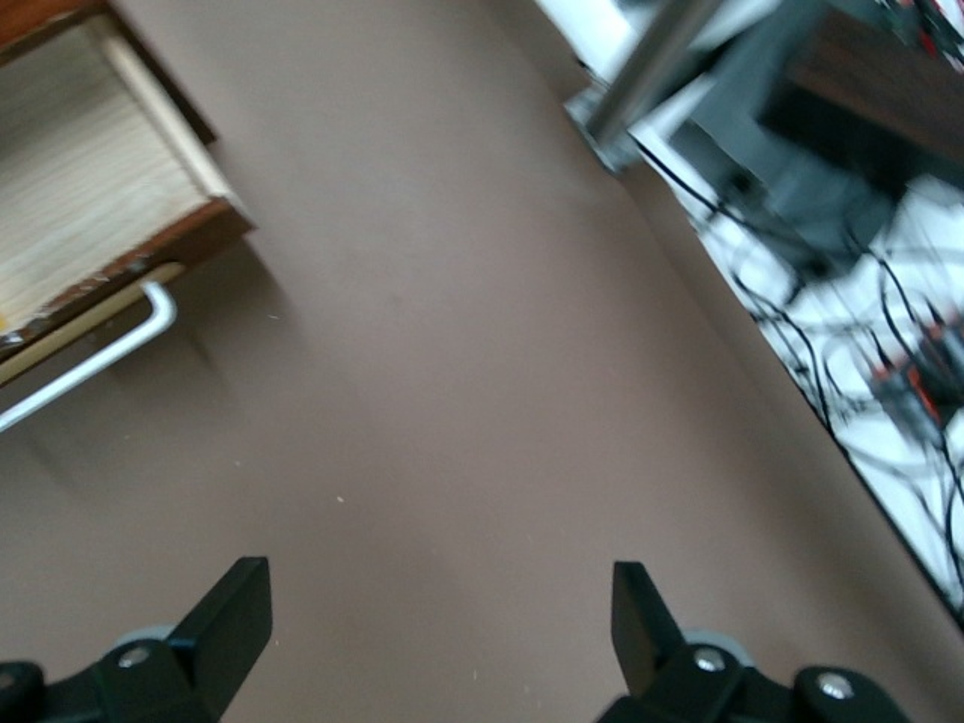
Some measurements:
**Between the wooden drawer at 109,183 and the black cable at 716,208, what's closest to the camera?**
the wooden drawer

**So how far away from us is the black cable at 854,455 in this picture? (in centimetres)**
about 52.0 centimeters

